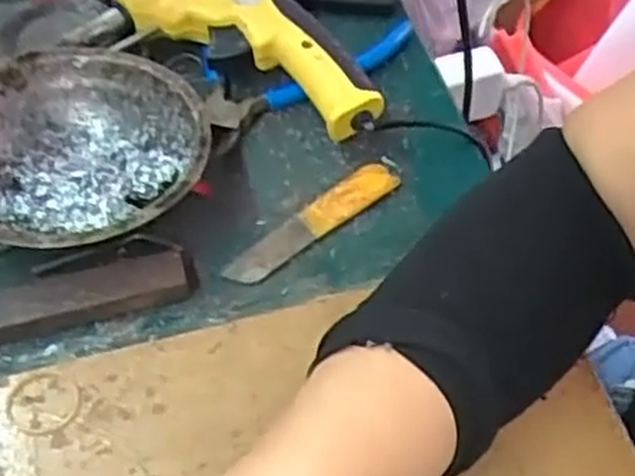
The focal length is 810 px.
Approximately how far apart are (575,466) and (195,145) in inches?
8.98

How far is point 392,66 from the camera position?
47.5 cm

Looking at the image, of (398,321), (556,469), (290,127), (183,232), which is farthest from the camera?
(290,127)

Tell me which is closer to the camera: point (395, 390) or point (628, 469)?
point (395, 390)

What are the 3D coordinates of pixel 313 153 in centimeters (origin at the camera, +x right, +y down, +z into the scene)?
(-0.2, -4.6, 43.8)

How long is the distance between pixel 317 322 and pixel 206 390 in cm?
5.8

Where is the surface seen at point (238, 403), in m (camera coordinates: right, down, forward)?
(-0.034, 0.071, 0.348)

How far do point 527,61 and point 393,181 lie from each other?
1.989ft

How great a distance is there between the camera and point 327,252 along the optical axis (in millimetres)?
398

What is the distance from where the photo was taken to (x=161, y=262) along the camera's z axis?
1.244 ft

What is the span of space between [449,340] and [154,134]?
22.2 centimetres

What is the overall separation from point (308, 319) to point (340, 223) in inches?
2.28

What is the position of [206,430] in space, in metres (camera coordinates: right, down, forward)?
(-0.046, 0.081, 0.342)

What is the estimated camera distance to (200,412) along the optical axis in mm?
345

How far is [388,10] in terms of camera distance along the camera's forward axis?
0.50m

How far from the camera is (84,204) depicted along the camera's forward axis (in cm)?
38.5

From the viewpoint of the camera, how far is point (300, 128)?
1.471 ft

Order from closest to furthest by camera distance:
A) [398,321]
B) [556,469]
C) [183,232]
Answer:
[398,321]
[556,469]
[183,232]

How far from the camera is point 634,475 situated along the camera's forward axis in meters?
0.33

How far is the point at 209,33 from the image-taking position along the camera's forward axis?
0.45m

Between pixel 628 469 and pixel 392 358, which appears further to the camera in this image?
pixel 628 469

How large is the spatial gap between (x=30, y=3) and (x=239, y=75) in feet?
0.42

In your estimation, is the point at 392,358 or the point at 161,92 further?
the point at 161,92
